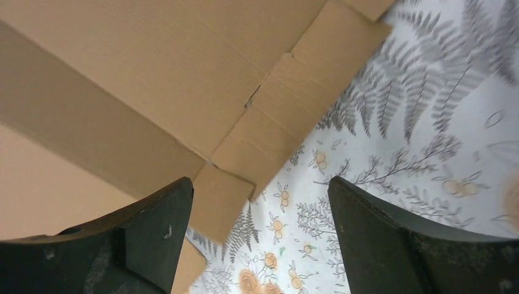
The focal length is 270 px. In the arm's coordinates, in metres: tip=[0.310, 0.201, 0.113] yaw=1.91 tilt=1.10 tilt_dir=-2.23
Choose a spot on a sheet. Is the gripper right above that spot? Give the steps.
Sheet: at (415, 136)
Going straight down, the gripper lands at: (357, 168)
Gap right in the picture ~ 0.044 m
Gap up in the picture ~ 0.026 m
Picture right, in the arm's axes = (cos(yaw), sin(yaw)) = (cos(1.91), sin(1.91)) = (-0.333, 0.943)
Picture up, in the arm's axes = (-sin(yaw), cos(yaw)) = (-0.943, -0.333)
Move = gap right * picture right + gap up * picture up = 0.044 * (-0.333, 0.943) + 0.026 * (-0.943, -0.333) = (-0.039, 0.033) m
New position = tip + move = (0.310, 0.201) + (-0.039, 0.033) = (0.271, 0.234) m
Distance to move = sqrt((-0.039)**2 + 0.033**2) = 0.051 m
Lined up (within 0.02 m)? 0.051 >= 0.02, so no
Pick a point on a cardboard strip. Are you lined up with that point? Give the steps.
Cardboard strip: at (312, 73)
Going straight down, the gripper lands at: (357, 168)
Gap right in the picture ~ -0.026 m
Gap up in the picture ~ 0.080 m
Picture right, in the arm's axes = (cos(yaw), sin(yaw)) = (cos(1.91), sin(1.91)) = (-0.333, 0.943)
Picture up, in the arm's axes = (-sin(yaw), cos(yaw)) = (-0.943, -0.333)
Move = gap right * picture right + gap up * picture up = -0.026 * (-0.333, 0.943) + 0.080 * (-0.943, -0.333) = (-0.067, -0.051) m
New position = tip + move = (0.310, 0.201) + (-0.067, -0.051) = (0.243, 0.150) m
Distance to move = sqrt((-0.067)**2 + (-0.051)**2) = 0.084 m
Lined up (within 0.02 m)? 0.084 >= 0.02, so no
